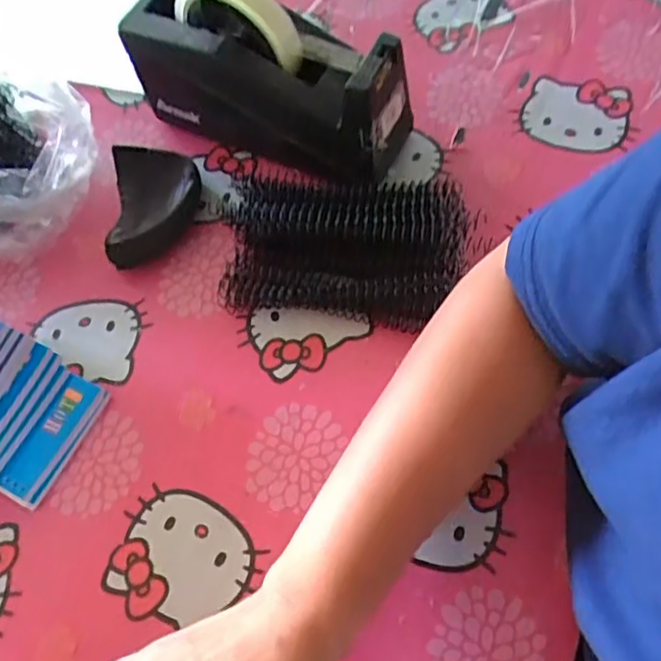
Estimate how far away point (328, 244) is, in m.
0.414
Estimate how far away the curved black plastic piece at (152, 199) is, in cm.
46.8
